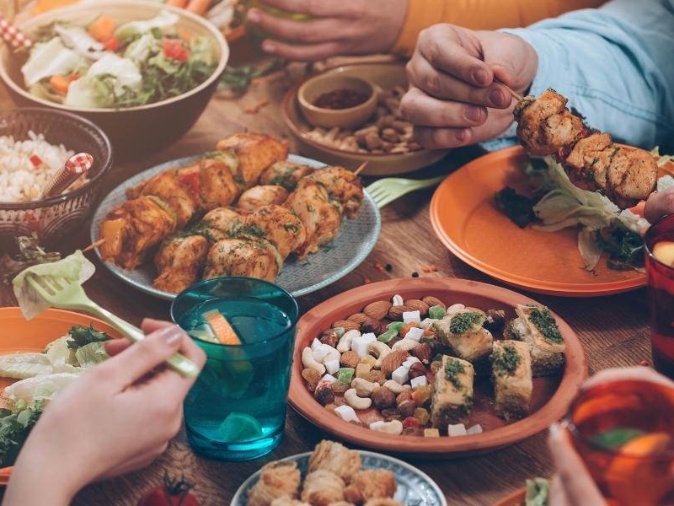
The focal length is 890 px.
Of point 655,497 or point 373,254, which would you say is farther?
point 373,254

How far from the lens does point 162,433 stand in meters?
1.61

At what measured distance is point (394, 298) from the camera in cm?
226

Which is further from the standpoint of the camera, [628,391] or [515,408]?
[515,408]

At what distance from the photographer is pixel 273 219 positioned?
2.46 meters

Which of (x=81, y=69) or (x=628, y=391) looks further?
(x=81, y=69)

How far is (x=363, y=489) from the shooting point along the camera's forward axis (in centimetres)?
165

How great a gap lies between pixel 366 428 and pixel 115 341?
0.54 metres

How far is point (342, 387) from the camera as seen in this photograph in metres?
2.02

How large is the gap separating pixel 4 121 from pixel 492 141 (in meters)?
1.57

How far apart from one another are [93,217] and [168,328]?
41.5 inches

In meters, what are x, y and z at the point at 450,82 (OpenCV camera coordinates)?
(0.35, -0.53, 2.75)

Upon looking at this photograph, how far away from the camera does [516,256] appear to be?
2.53 metres

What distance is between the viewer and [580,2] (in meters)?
3.61

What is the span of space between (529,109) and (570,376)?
2.89 feet

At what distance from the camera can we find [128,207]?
2484mm

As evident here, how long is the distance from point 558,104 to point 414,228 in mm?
564

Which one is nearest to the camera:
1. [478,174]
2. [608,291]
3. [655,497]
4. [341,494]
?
[655,497]

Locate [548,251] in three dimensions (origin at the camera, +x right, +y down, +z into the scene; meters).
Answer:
(0.62, 0.00, 2.55)

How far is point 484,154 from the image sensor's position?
9.67 ft

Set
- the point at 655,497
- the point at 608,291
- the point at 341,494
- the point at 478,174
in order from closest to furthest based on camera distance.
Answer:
the point at 655,497 → the point at 341,494 → the point at 608,291 → the point at 478,174

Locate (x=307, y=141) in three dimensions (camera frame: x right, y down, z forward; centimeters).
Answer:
(-10, -37, 294)

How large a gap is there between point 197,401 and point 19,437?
0.36m
